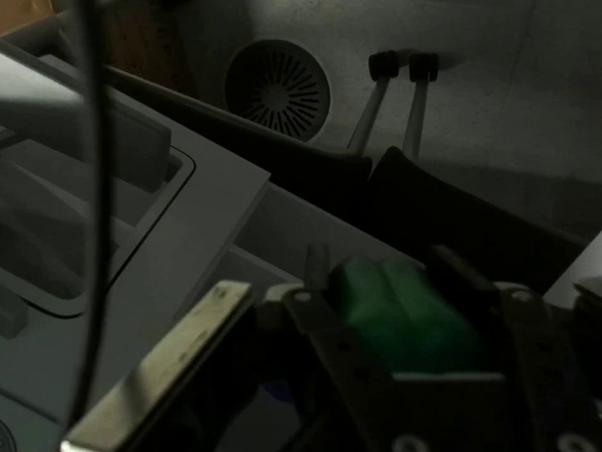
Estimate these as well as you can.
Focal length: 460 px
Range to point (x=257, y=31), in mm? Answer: 953 mm.
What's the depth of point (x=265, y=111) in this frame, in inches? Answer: 40.9 in.
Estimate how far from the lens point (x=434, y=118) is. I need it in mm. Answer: 947 mm.
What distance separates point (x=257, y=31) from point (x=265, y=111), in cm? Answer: 16.8 cm.
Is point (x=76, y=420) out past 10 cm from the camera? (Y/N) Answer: Y.
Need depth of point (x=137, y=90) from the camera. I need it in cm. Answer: 50.9 cm.
